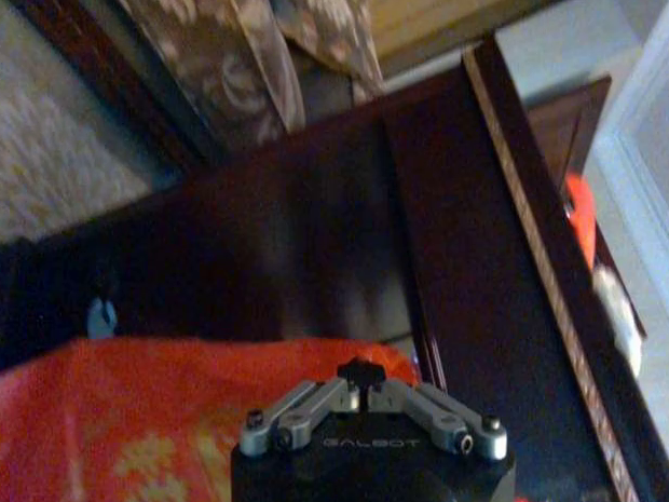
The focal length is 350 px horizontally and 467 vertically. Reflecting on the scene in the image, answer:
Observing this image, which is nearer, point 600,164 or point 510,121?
point 510,121

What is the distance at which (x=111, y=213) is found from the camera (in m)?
0.552

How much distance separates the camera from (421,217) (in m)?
0.434

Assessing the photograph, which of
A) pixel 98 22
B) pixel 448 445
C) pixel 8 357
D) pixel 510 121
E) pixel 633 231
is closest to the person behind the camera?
pixel 448 445

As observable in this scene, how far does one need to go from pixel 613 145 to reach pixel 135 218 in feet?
11.013

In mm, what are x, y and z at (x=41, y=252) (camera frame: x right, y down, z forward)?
(-464, 2, 563)

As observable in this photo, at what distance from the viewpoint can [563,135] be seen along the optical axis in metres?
2.255

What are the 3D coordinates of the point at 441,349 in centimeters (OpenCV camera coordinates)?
(11.9, 8.1, 38.4)

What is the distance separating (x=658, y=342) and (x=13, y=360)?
128.00 inches

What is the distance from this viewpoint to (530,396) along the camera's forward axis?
1.151 feet

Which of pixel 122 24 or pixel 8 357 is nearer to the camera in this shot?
pixel 8 357

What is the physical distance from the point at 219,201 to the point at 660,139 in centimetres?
297.4

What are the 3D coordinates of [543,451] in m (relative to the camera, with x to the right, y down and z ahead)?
(0.204, 0.147, 0.335)

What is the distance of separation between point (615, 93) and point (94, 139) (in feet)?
9.426

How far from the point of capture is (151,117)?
2.863 feet

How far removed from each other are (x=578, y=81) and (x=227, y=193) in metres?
2.422

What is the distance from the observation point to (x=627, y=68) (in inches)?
83.99

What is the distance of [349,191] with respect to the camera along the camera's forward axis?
1.633 ft

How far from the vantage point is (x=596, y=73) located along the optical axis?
2.107 m

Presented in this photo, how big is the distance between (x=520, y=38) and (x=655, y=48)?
749mm

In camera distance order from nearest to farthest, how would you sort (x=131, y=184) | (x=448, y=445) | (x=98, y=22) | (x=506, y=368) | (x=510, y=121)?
(x=448, y=445)
(x=506, y=368)
(x=510, y=121)
(x=98, y=22)
(x=131, y=184)

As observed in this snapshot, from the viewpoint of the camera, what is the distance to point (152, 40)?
0.649m

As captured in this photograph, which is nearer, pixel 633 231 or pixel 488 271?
pixel 488 271
